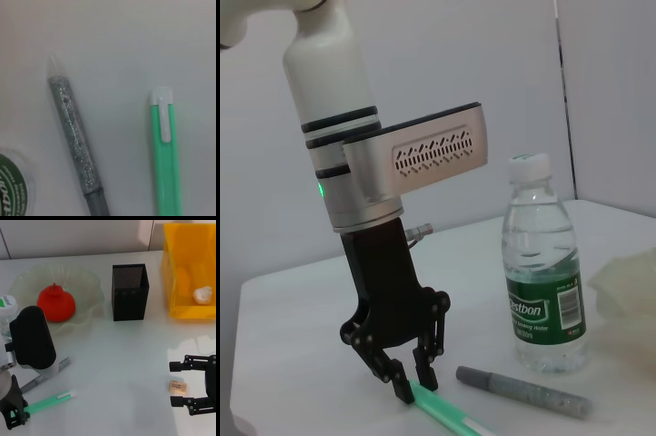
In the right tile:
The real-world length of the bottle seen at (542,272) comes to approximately 179 mm.
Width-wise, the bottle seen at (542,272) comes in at 61 mm.
